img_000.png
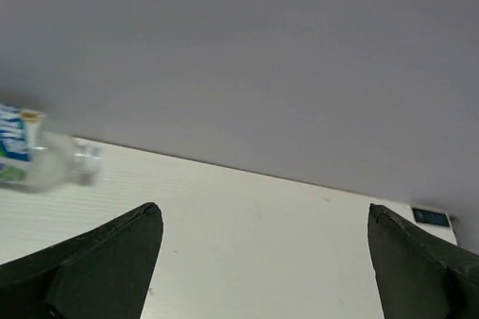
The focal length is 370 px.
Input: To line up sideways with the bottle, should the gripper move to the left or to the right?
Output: left
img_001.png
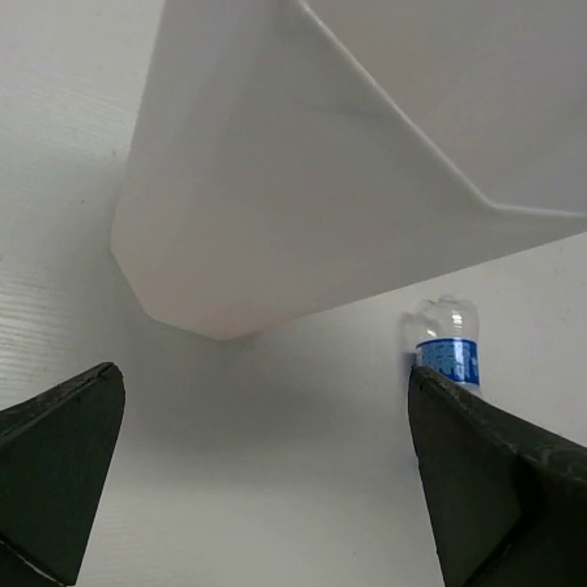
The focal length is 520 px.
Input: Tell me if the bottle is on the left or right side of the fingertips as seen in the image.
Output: right
